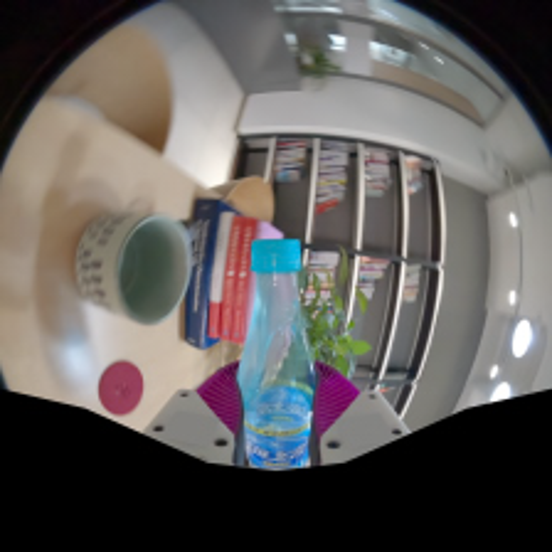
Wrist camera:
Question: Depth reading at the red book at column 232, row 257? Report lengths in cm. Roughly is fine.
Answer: 33

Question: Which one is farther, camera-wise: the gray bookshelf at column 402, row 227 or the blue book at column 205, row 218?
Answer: gray bookshelf

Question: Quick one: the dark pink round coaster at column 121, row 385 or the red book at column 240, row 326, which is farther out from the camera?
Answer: red book

